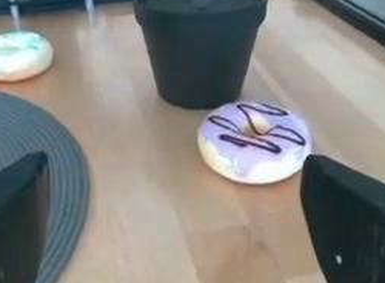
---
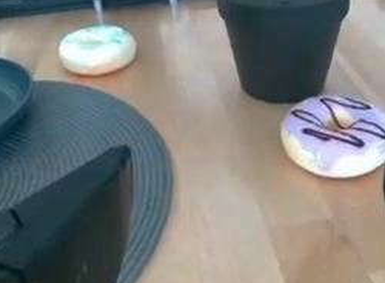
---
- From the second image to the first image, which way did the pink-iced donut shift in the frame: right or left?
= left
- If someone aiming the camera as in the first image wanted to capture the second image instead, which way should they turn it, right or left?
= left
